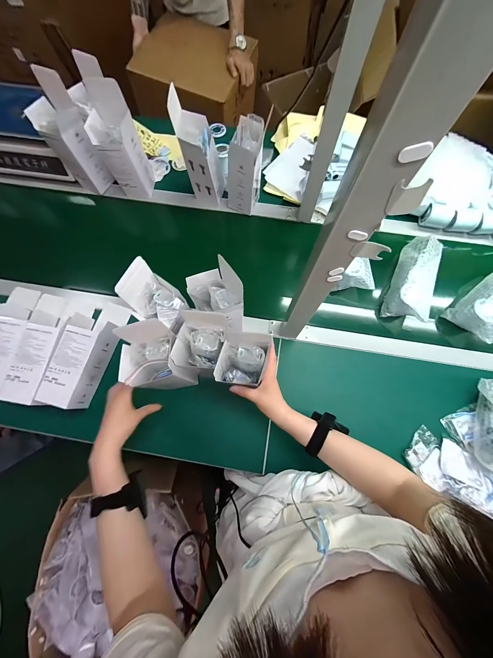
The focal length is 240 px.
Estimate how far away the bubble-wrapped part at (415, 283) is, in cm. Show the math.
Edges: (419, 237), (404, 316)
True span ≈ 19.7 cm
Apparent span = √((419 - 404)² + (316 - 237)²) = 80 px
Depth = focal length × true span / apparent span = 240 × 19.7 / 80 = 59.1 cm
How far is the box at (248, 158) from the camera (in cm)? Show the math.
Edges: (249, 114), (239, 213)
True span ≈ 24.5 cm
Apparent span = √((249 - 239)² + (213 - 114)²) = 100 px
Depth = focal length × true span / apparent span = 240 × 24.5 / 100 = 58.8 cm
